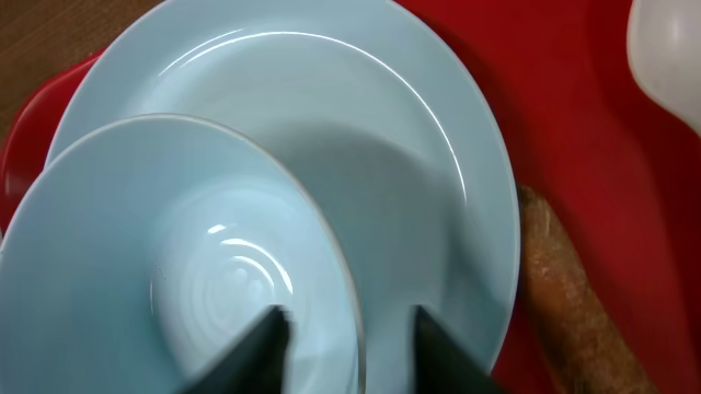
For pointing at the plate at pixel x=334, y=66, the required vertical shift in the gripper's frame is up.
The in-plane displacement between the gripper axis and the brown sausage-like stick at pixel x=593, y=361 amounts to 6.6 centimeters right and 0.8 centimeters down.
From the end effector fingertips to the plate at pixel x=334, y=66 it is 9.0 centimeters.
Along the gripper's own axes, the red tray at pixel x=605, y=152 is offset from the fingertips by 8.1 centimeters right, 3.6 centimeters up and 3.6 centimeters forward.
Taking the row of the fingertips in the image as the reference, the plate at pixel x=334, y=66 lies above it.
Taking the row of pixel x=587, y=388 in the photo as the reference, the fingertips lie above it.
